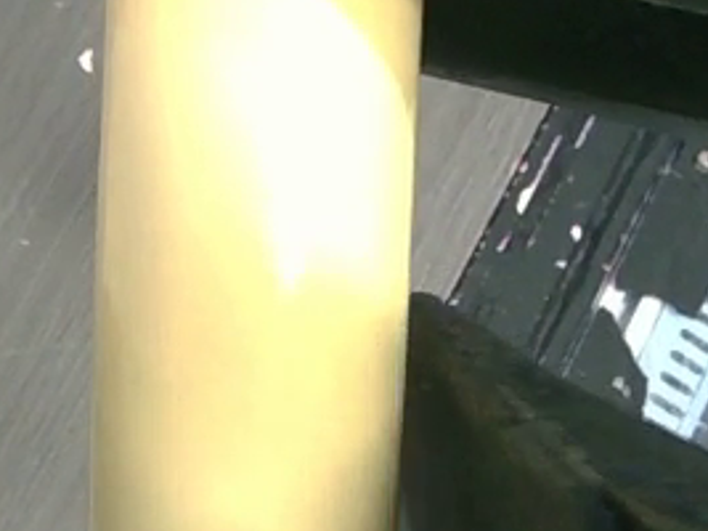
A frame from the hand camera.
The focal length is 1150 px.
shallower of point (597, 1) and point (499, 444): point (499, 444)
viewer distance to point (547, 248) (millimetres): 539
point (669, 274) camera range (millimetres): 557
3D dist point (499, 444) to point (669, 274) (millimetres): 480
